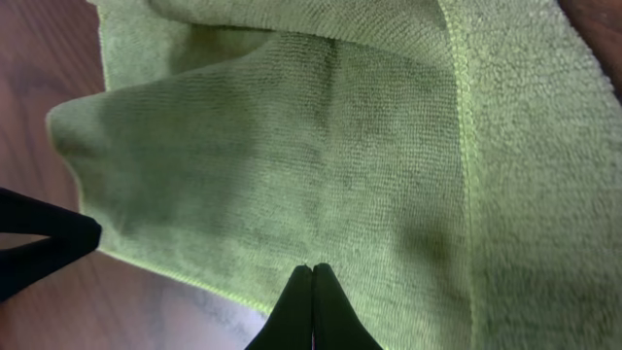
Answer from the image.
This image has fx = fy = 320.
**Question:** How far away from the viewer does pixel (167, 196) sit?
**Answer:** 17.4 centimeters

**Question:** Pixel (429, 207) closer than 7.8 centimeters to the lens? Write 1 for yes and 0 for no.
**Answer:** 0

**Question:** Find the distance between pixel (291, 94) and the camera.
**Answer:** 14.4 centimeters

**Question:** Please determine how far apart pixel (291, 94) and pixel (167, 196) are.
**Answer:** 9.0 centimeters

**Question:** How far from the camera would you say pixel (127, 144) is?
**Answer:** 18.4 centimeters

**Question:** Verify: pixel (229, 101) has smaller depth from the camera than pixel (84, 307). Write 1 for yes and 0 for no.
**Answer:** 1

